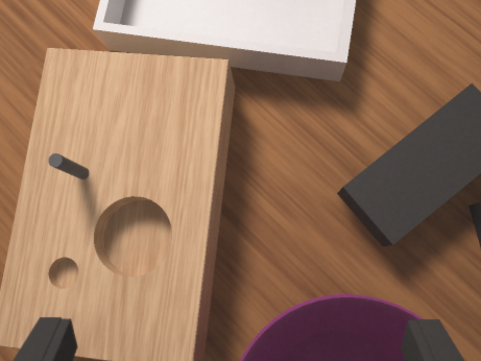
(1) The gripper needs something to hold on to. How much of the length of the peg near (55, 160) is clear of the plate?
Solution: 1.5 inches
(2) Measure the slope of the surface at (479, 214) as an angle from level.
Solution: 90 deg
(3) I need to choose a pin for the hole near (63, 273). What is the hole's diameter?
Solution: 0.7 inches
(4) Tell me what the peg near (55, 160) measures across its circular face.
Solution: 0.3 inches
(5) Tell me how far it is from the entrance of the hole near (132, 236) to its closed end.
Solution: 0.7 inches
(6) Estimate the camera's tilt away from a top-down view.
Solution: 11 deg
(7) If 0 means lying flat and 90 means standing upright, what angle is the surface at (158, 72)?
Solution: 0 deg
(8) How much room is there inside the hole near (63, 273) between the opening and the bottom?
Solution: 0.3 inches
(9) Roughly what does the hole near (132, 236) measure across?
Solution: 1.9 inches
